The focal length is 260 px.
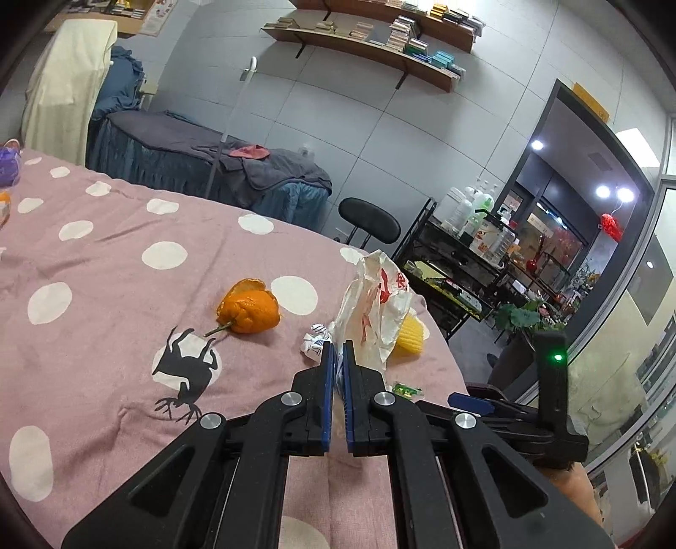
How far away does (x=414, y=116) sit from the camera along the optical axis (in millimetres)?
1104

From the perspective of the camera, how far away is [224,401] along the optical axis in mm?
181

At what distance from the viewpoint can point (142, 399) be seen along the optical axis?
0.463 feet

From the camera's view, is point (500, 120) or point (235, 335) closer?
point (235, 335)

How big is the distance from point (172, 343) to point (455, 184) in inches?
52.65

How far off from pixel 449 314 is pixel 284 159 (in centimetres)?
86.9

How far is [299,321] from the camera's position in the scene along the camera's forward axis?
1.074 feet

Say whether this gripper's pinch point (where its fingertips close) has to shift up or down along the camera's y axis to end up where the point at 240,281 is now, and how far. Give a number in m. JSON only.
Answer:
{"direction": "up", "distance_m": 0.037}

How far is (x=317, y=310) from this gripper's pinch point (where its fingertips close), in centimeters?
22.8

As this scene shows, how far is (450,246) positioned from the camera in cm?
83.6

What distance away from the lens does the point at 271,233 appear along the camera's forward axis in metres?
0.459

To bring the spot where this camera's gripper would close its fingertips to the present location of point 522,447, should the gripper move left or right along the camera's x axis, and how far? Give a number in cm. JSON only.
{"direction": "right", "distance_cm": 13.2}

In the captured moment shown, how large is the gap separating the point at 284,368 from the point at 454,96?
1.441 m

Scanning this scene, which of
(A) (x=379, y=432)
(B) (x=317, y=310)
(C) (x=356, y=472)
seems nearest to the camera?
(A) (x=379, y=432)

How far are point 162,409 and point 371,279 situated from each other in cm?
17.9

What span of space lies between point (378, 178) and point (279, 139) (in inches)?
26.02

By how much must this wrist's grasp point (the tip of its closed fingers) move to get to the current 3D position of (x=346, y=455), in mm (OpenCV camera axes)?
(7, 115, 62)

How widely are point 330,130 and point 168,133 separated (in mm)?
899

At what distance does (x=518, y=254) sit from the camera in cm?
366.2

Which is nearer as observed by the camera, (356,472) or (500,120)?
(356,472)

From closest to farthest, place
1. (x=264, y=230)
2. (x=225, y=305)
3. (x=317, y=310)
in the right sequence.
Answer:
(x=225, y=305) → (x=317, y=310) → (x=264, y=230)

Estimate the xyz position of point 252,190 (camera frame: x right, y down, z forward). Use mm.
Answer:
(-284, -306, 779)

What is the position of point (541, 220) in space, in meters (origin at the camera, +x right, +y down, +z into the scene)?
(3.528, -1.111, 3.434)

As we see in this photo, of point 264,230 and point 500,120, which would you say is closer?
point 264,230

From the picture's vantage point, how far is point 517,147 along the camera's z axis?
96.2cm

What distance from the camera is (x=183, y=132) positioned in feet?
3.416

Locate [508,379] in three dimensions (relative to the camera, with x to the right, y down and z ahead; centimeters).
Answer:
(141.7, 80.1, 174.0)
